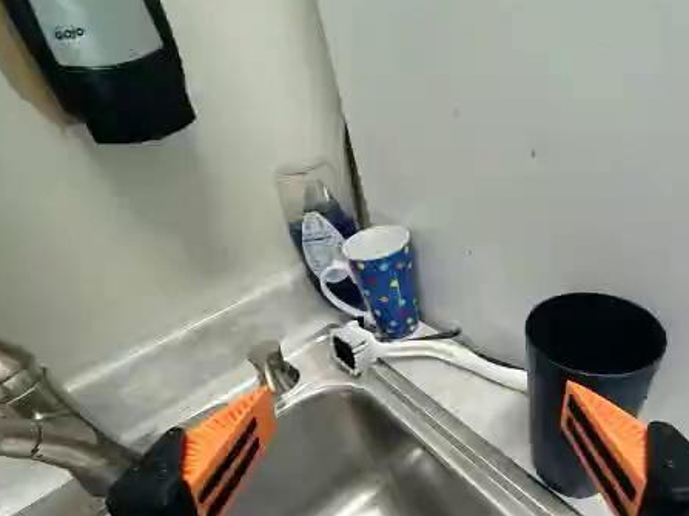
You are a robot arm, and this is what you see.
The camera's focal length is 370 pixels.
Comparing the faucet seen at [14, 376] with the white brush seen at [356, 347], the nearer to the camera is the faucet.
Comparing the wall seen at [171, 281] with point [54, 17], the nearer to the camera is point [54, 17].
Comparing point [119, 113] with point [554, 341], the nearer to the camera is point [554, 341].
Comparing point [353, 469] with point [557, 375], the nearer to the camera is point [557, 375].
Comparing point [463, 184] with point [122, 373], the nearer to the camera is point [463, 184].
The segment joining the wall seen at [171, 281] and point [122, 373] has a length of 12.7 cm.
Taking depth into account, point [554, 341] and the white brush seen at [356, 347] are 25.2 cm apart.
